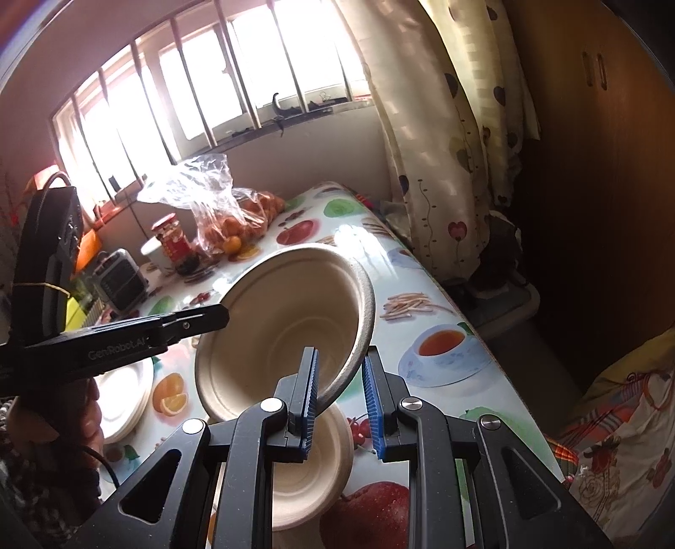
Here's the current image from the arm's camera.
Tell me the distance from the camera to pixel (408, 210). Use a full sentence. Answer: Pixel (408, 210) lies at roughly 52.8 centimeters from the camera.
What is the distance between the camera and pixel (352, 201)? Use a full sentence. Answer: Along the camera's viewing axis, pixel (352, 201) is 55.3 centimeters out.
What's nearer the camera in this picture, pixel (127, 327) or pixel (241, 139)? Use a full sentence. Answer: Between pixel (127, 327) and pixel (241, 139), the one more in the foreground is pixel (127, 327).
